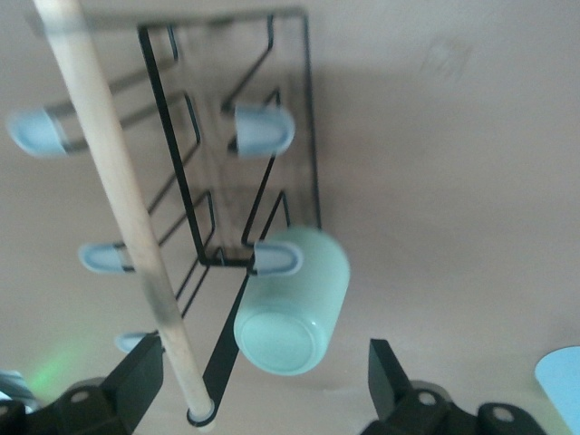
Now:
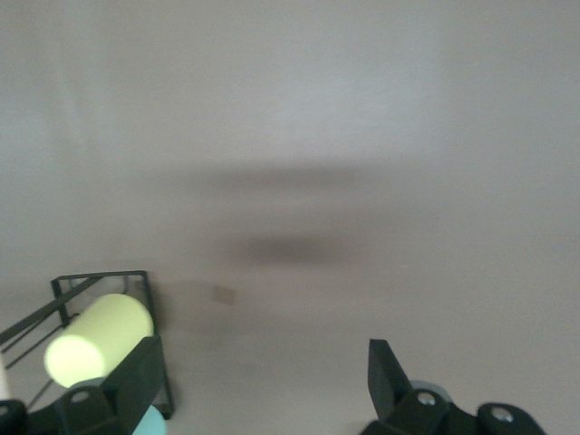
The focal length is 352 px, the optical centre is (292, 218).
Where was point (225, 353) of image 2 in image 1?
[422, 171]
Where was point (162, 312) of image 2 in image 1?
[327, 94]
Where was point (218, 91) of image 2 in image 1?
out of view
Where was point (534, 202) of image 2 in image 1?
out of view
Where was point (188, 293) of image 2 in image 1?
[379, 55]
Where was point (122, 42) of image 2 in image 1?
out of view
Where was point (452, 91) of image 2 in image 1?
out of view
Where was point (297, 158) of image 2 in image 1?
out of view
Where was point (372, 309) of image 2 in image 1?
out of view
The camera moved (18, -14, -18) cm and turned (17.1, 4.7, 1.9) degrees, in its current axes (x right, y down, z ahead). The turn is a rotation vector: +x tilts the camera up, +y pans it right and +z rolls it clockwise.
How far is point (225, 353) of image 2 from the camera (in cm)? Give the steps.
In image 1: (422, 171)
Lens distortion: small
With the camera's turn undone = (422, 171) rotated by (-17.1, -4.7, -1.9) degrees = (390, 273)
Disparity in x = 390 − 225 = 165 px
Pixels from centre = 390 − 292 = 98 px
Depth = (focal length × move right − pixels from centre × move ahead) ÷ disparity = (352 × 18 − 98 × (-18)) ÷ 165 = (6336 − (-1764)) ÷ 165 = 8100 ÷ 165 = 49.1 cm
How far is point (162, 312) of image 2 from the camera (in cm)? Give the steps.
In image 1: (327, 94)
Lens distortion: small
With the camera's turn undone = (327, 94) rotated by (-17.1, -4.7, -1.9) degrees = (294, 204)
Disparity in x = 294 − 162 = 132 px
Pixels from centre = 294 − 292 = 2 px
Depth = (focal length × move right − pixels from centre × move ahead) ÷ disparity = (352 × 18 − 2 × (-18)) ÷ 132 = (6336 − (-36)) ÷ 132 = 6372 ÷ 132 = 48.3 cm
